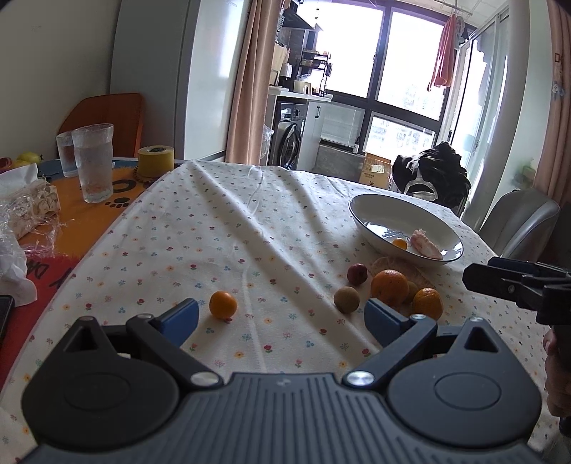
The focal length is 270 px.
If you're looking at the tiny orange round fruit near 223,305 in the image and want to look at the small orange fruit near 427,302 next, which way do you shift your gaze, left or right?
Right
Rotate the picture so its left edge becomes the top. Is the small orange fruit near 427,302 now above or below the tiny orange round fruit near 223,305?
Below
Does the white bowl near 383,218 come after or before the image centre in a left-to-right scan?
After
